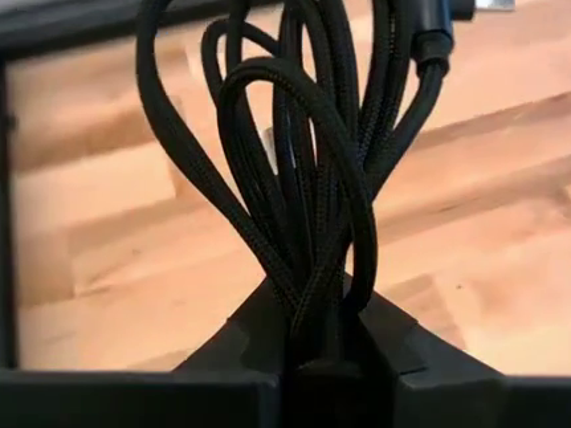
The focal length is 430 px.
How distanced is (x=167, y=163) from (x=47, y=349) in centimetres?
13.2

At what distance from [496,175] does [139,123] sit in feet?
0.801

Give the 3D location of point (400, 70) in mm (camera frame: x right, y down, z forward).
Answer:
(23, -28, 86)

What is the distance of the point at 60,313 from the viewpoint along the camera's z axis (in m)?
0.233

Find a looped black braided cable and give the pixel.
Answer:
(289, 167)

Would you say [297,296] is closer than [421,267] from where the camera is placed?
Yes

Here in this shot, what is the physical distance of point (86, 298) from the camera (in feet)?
0.782

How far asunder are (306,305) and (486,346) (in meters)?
0.202

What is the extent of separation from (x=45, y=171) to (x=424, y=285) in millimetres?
250

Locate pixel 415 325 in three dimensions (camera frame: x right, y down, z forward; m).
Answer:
(0.022, 0.019, 0.073)

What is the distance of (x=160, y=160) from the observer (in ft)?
0.923

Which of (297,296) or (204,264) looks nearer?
(297,296)

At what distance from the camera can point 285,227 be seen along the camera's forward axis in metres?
0.087

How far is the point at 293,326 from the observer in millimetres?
75

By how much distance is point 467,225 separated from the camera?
0.906 ft

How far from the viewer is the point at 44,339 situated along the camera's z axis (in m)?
0.226

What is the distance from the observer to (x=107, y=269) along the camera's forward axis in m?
0.247

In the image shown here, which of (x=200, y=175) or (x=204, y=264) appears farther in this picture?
(x=204, y=264)
